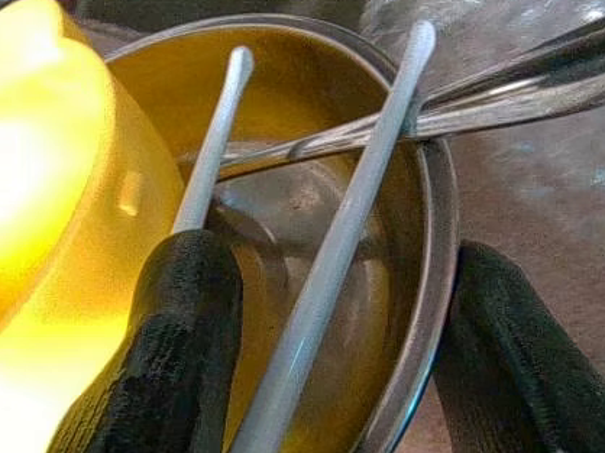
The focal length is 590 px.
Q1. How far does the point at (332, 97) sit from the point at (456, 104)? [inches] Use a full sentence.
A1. A straight line from the point at (456, 104) to the point at (332, 97) would be 1.6 in long.

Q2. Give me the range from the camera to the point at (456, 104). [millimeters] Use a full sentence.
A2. From where the picture was taken, the point at (456, 104) is about 114 mm away.

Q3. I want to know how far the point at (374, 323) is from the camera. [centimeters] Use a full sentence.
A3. The distance from the camera to the point at (374, 323) is 12.3 cm.

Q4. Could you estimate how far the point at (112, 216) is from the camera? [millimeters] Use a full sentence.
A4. From the viewpoint of this photo, the point at (112, 216) is 115 mm away.

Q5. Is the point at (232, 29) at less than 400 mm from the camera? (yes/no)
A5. yes

